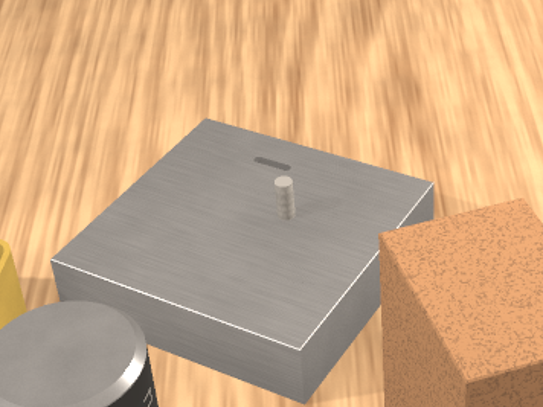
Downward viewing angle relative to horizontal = 37 deg
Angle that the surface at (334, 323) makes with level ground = 90 deg
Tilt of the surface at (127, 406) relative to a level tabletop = 90 deg
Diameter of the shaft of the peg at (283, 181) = 1 centimetre
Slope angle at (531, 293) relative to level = 0 deg
